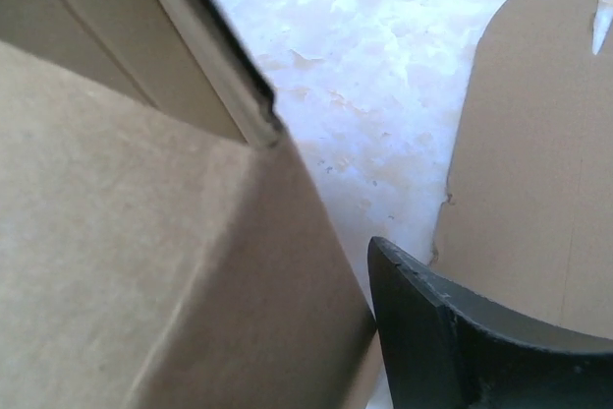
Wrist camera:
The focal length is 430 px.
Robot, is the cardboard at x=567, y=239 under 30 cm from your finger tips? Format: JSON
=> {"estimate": true}
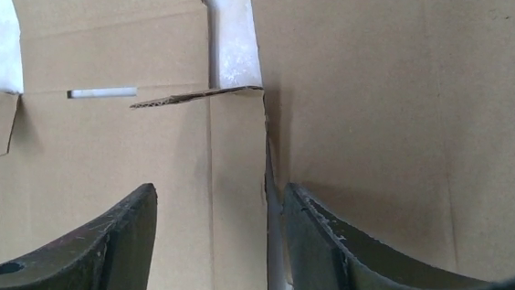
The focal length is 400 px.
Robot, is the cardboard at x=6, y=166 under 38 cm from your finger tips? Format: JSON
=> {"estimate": true}
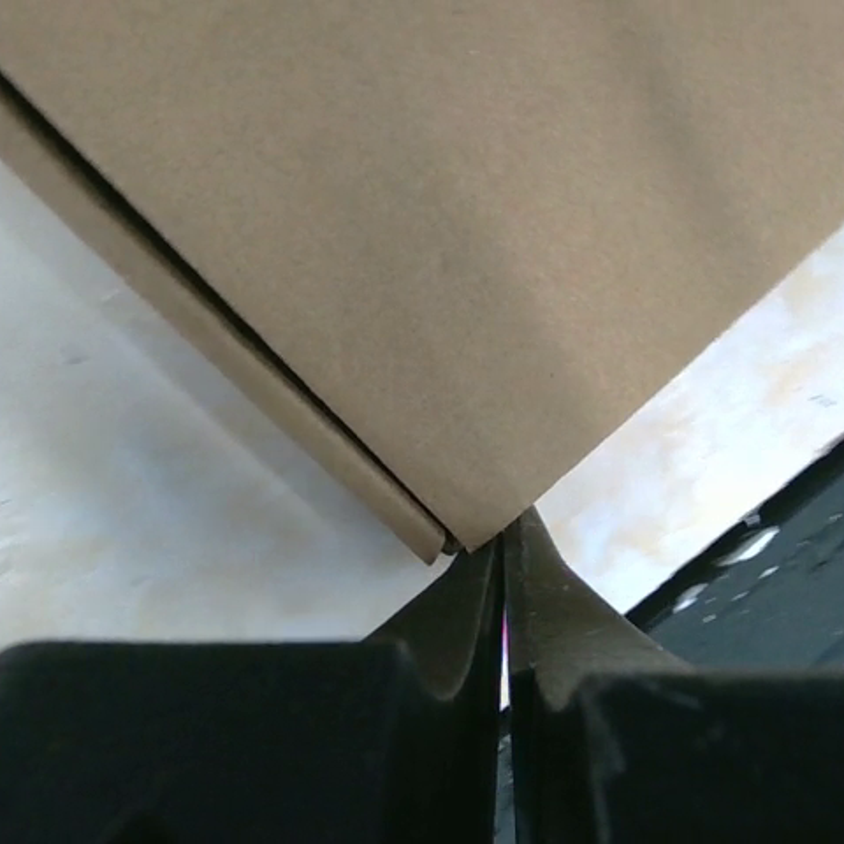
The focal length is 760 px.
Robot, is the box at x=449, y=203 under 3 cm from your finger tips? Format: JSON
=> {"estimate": false}
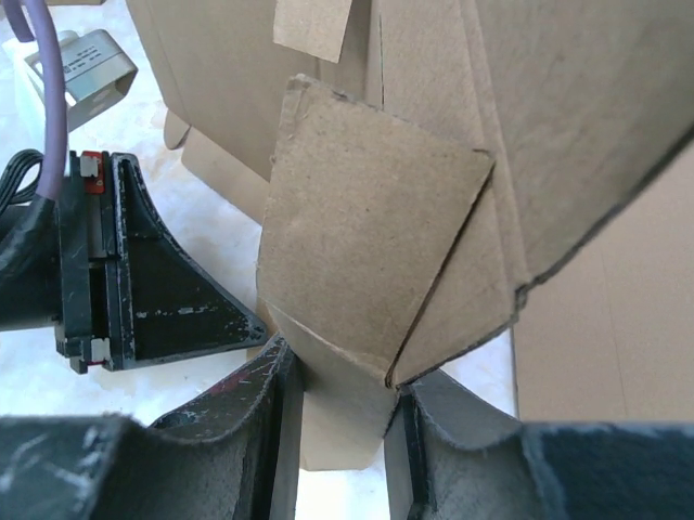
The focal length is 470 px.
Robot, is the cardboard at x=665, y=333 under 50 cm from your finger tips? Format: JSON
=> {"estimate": true}
